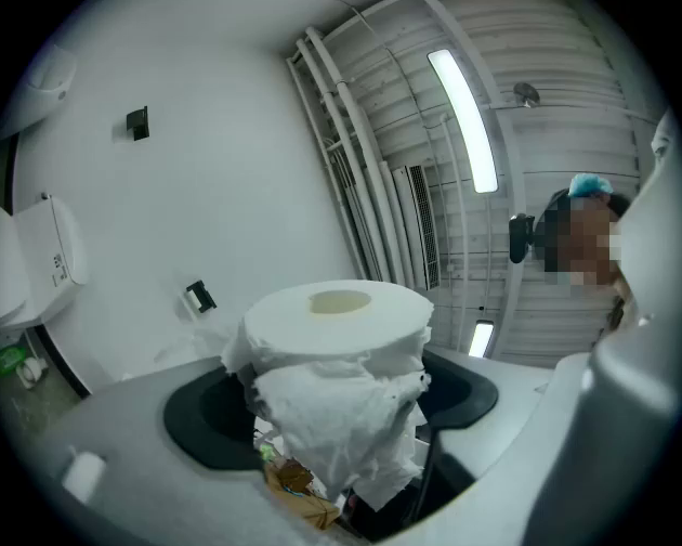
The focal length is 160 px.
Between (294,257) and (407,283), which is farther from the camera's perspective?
(407,283)

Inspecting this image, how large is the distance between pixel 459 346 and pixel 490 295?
2.991 feet

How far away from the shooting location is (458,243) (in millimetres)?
1556

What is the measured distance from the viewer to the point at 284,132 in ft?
3.976

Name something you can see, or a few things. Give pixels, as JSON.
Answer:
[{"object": "roll", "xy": [341, 321]}]

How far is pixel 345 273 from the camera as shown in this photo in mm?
1866

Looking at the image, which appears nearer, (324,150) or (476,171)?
(476,171)

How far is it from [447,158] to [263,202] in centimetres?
171.8

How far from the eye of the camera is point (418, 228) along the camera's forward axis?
149.7cm

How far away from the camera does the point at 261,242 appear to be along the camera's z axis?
3.693 feet

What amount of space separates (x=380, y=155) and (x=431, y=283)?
4.929 feet

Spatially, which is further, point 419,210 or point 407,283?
point 407,283

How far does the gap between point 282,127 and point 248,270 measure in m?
1.367

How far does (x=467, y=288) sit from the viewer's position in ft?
4.916

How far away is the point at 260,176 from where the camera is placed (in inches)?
42.91

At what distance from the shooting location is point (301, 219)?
1.402 metres

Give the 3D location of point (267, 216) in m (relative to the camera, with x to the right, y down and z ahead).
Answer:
(-0.562, -0.439, 1.161)

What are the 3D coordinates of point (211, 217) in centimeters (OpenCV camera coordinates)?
(-82.5, -35.7, 85.5)
